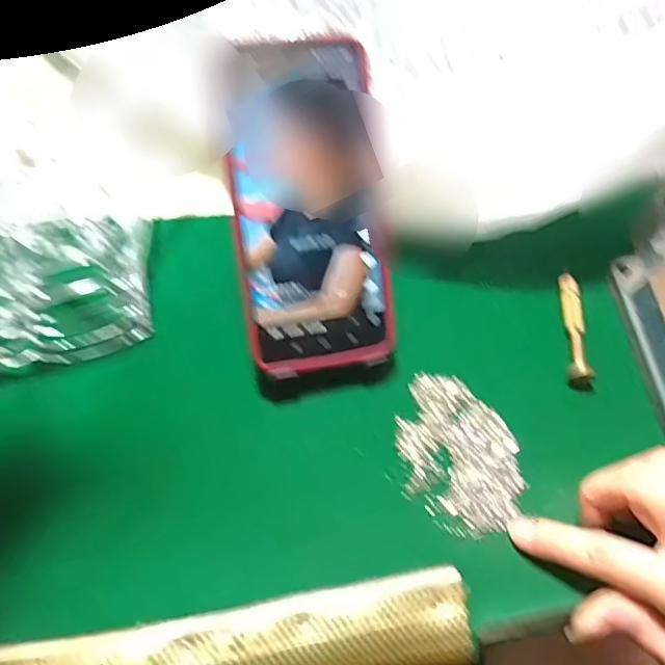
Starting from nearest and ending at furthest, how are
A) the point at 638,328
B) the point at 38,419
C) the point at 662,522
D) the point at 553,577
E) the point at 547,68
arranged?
the point at 662,522 < the point at 553,577 < the point at 38,419 < the point at 638,328 < the point at 547,68

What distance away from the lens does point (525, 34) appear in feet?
1.608

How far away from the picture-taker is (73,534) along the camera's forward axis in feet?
0.955

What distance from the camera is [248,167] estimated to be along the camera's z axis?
299mm

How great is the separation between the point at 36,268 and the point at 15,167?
0.086 m

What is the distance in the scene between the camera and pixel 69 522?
0.293 meters

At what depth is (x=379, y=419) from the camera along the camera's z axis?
1.061 feet

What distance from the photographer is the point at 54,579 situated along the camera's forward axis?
280 mm

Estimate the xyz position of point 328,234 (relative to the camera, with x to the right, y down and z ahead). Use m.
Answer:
(-0.002, -0.053, 0.312)

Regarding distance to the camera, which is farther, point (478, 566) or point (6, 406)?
point (6, 406)

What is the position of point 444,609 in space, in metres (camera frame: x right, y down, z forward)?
(0.053, 0.131, 0.275)

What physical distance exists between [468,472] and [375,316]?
98 millimetres

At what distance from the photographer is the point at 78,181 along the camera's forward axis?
385 mm

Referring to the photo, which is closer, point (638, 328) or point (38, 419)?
point (38, 419)

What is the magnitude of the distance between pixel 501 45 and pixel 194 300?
0.351 meters

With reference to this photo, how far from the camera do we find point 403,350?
0.346 meters

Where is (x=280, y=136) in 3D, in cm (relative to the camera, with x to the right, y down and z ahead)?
(-2.7, -10.1, 30.0)

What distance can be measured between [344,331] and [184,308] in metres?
0.105

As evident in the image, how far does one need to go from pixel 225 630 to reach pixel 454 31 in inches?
19.48

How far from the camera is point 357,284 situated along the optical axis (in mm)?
318

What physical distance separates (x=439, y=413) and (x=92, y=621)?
0.203 metres

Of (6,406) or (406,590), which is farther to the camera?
(6,406)

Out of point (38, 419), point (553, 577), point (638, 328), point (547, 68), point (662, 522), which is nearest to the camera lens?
point (662, 522)
